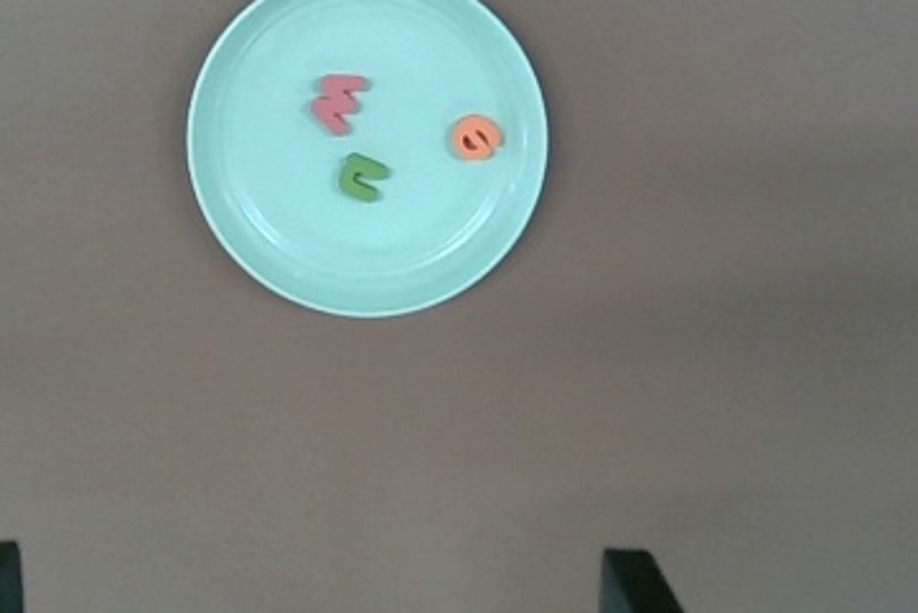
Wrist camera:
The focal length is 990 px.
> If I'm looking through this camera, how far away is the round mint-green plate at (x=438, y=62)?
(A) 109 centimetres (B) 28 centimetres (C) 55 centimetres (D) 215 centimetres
C
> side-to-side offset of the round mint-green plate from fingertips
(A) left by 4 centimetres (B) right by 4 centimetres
B
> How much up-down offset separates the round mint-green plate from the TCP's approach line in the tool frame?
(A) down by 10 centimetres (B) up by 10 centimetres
B
